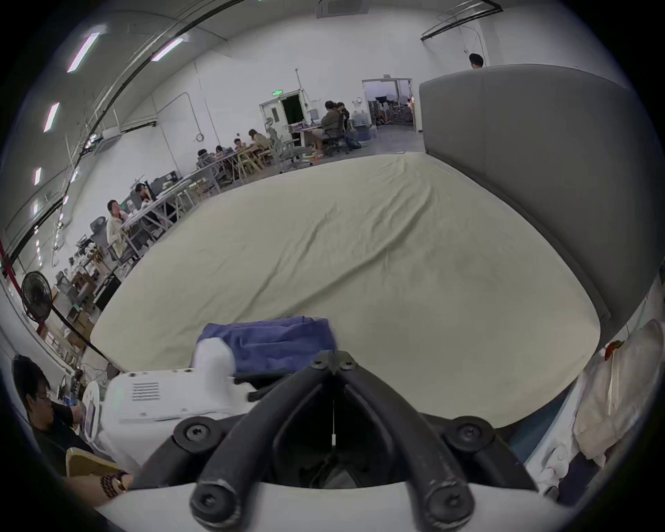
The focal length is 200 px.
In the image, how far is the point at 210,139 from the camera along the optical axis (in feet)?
18.041

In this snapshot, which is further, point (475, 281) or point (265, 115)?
point (265, 115)

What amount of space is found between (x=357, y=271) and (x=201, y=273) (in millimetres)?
514

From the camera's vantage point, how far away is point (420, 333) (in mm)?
285

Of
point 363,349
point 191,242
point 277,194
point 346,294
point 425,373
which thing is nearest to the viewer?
point 425,373

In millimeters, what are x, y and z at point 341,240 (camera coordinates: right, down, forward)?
(24, -70, 523)

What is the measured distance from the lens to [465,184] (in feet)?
2.159

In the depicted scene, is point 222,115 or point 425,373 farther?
point 222,115

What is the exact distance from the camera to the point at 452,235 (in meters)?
0.442

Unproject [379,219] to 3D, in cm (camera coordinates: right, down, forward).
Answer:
(13.9, -13.8, 56.3)

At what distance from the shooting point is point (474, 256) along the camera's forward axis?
373 mm

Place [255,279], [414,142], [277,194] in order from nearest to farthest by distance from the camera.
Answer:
[255,279], [277,194], [414,142]

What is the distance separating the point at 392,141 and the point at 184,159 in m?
7.916

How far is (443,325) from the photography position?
283mm

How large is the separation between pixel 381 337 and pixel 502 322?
0.728 feet

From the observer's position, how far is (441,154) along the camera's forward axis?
36.38 inches

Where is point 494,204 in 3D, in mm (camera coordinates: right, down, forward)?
(567, -215, 511)

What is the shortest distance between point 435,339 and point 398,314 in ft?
0.254

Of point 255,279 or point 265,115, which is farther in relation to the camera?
point 265,115

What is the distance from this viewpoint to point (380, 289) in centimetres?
37.1

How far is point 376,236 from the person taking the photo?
1.648 feet

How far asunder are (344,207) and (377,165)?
1.919 ft

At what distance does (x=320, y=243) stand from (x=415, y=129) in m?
7.617
